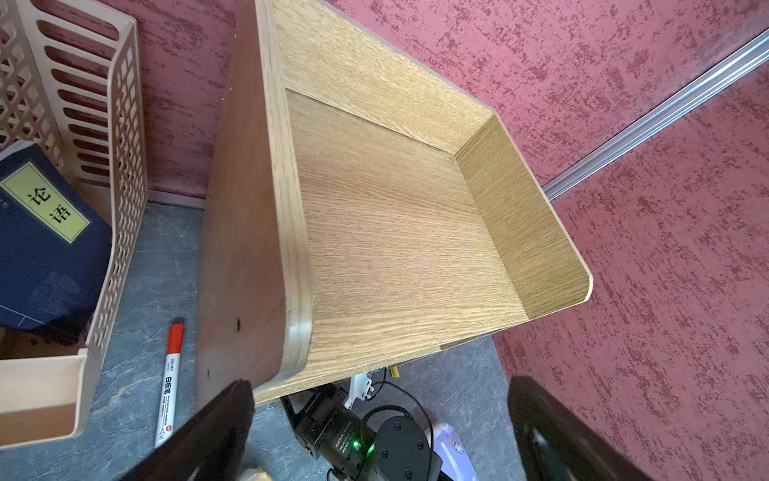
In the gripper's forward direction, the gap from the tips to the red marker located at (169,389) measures 16.6 cm.
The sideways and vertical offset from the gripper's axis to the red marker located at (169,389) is 27.4 cm to the left and 23.3 cm down.
